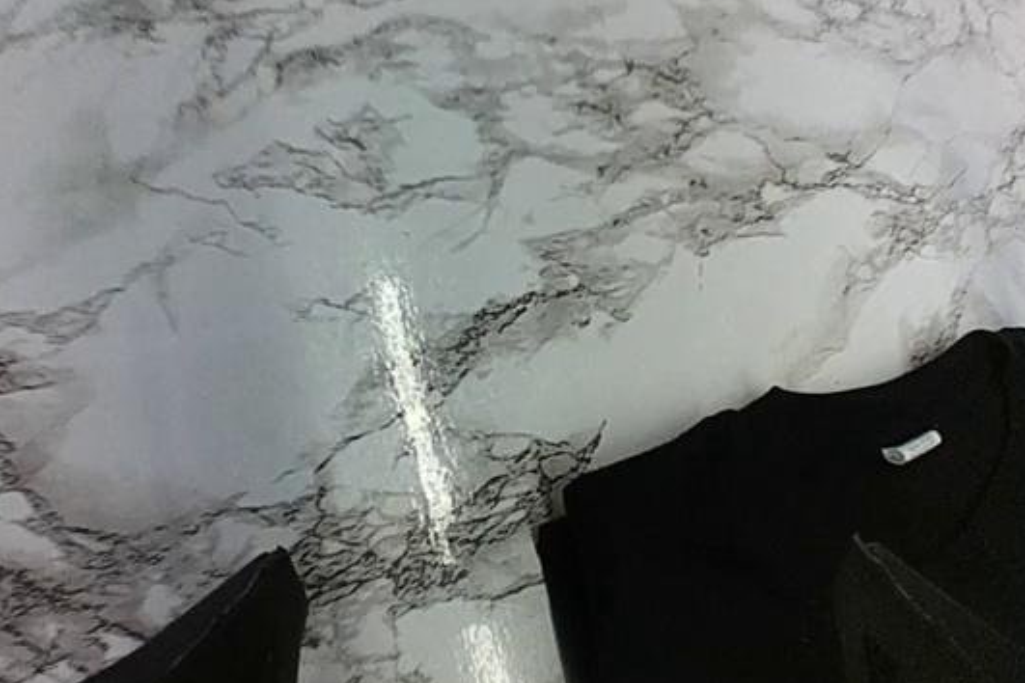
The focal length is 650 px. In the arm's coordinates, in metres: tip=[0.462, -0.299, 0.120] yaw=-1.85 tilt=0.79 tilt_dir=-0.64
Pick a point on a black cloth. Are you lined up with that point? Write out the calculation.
Black cloth: at (919, 651)
Going straight down, the gripper lands at: (453, 522)
Offset right in the picture ≈ 0.034 m
Offset up in the picture ≈ -0.007 m
Picture right, in the arm's axes = (cos(yaw), sin(yaw)) = (cos(-1.85), sin(-1.85)) = (-0.276, -0.961)
Picture up, in the arm's axes = (-sin(yaw), cos(yaw)) = (0.961, -0.276)
Move = offset right × picture right + offset up × picture up = 0.034 × (-0.276, -0.961) + (-0.007) × (0.961, -0.276) = (-0.016, -0.031) m
Target = tip + move = (0.462, -0.299) + (-0.016, -0.031) = (0.446, -0.330) m
Length of the move = √((-0.016)² + (-0.031)²) = 0.035 m
Lined up (within 0.02 m)? 0.035 ≥ 0.02, so no
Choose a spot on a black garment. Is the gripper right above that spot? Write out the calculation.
Black garment: at (692, 558)
Going straight down, the gripper lands at: (453, 522)
Offset right in the picture ≈ 0.078 m
Offset up in the picture ≈ -0.015 m
Picture right, in the arm's axes = (cos(yaw), sin(yaw)) = (cos(-1.85), sin(-1.85)) = (-0.276, -0.961)
Picture up, in the arm's axes = (-sin(yaw), cos(yaw)) = (0.961, -0.276)
Move = offset right × picture right + offset up × picture up = 0.078 × (-0.276, -0.961) + (-0.015) × (0.961, -0.276) = (-0.036, -0.071) m
Target = tip + move = (0.462, -0.299) + (-0.036, -0.071) = (0.426, -0.370) m
Length of the move = √((-0.036)² + (-0.071)²) = 0.080 m
Lined up (within 0.02 m)? 0.080 ≥ 0.02, so no
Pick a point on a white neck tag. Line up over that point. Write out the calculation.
White neck tag: at (914, 448)
Going straight down, the gripper lands at: (453, 522)
Offset right in the picture ≈ 0.185 m
Offset up in the picture ≈ 0.015 m
Picture right, in the arm's axes = (cos(yaw), sin(yaw)) = (cos(-1.85), sin(-1.85)) = (-0.276, -0.961)
Picture up, in the arm's axes = (-sin(yaw), cos(yaw)) = (0.961, -0.276)
Move = offset right × picture right + offset up × picture up = 0.185 × (-0.276, -0.961) + 0.015 × (0.961, -0.276) = (-0.037, -0.182) m
Target = tip + move = (0.462, -0.299) + (-0.037, -0.182) = (0.425, -0.481) m
Length of the move = √((-0.037)² + (-0.182)²) = 0.186 m
Lined up to begin with (within 0.02 m)? 0.186 ≥ 0.02, so no
